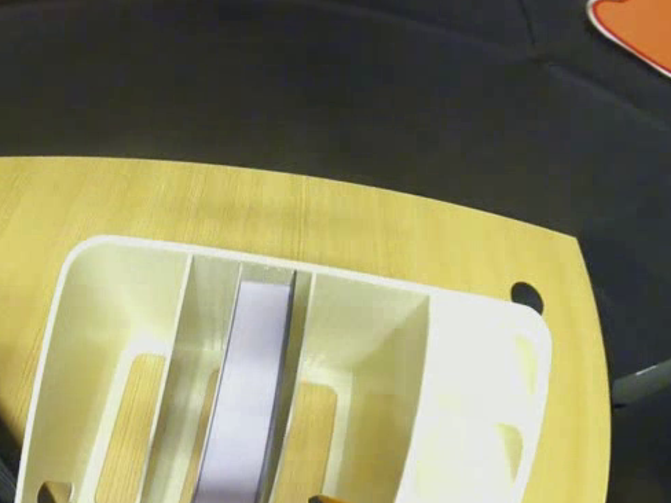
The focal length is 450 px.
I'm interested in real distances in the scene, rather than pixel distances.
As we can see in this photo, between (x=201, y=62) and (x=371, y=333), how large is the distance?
30.8 cm

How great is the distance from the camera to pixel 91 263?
273mm

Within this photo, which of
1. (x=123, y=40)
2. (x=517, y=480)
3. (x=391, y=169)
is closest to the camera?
(x=517, y=480)

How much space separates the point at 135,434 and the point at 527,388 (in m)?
0.343

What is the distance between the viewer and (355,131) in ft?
1.512

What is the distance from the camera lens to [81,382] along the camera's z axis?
0.295 m

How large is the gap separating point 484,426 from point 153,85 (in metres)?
0.445

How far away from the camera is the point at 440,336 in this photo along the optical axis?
291 millimetres

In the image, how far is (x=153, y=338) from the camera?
388mm

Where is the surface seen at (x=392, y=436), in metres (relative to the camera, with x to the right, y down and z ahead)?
(0.048, 0.142, 0.290)

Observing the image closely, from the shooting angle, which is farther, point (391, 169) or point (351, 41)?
point (391, 169)

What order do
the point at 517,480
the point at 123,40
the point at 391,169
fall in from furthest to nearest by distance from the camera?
the point at 391,169, the point at 123,40, the point at 517,480

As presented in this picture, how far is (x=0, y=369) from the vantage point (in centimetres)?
35.0

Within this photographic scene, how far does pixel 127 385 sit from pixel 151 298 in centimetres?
12.0

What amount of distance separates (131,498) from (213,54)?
18.40 inches

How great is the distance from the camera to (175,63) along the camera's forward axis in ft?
1.207

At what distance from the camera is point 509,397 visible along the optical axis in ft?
0.945

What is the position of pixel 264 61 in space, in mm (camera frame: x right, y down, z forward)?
(-47, -197, 368)

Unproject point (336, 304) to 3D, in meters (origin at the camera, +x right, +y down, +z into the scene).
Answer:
(0.001, 0.042, 0.317)

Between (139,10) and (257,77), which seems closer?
(139,10)

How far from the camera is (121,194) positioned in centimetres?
51.6

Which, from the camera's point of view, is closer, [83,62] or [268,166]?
[83,62]

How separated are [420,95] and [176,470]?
45.4 cm
